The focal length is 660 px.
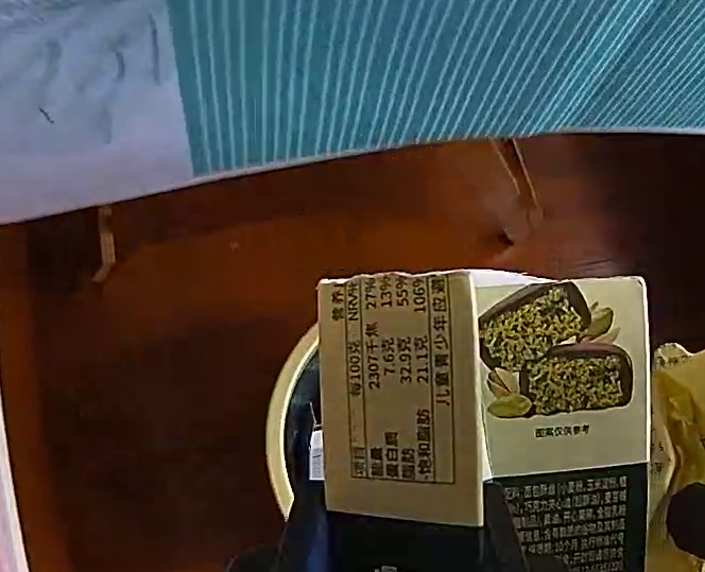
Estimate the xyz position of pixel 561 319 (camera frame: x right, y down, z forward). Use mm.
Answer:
(34, 5, 104)

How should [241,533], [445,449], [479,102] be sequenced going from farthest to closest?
[241,533] > [479,102] > [445,449]

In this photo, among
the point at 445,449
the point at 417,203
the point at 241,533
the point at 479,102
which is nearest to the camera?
the point at 445,449

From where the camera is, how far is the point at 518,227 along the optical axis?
72.8cm

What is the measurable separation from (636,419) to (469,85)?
115 mm

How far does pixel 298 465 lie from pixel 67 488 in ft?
1.065

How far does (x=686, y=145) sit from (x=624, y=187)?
154 millimetres

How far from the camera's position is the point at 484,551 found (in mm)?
88

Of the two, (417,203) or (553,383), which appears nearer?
(553,383)

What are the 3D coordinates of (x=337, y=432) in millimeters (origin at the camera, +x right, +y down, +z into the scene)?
(-2, 23, 100)

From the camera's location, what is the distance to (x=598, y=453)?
10.2cm

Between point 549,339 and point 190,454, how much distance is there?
0.595 meters

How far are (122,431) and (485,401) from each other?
607 millimetres

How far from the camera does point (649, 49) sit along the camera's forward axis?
0.175m

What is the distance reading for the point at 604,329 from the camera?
10.4 cm

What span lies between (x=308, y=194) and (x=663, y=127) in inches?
21.25

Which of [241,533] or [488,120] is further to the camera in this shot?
[241,533]

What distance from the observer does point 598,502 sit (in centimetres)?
10.1

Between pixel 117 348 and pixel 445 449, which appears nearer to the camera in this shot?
pixel 445 449

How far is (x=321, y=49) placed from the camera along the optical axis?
15.5 centimetres

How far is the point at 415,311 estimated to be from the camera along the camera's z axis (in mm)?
97

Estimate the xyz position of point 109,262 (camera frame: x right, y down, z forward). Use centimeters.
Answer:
(-25.1, -2.7, 64.8)

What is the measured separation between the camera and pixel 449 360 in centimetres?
9.3
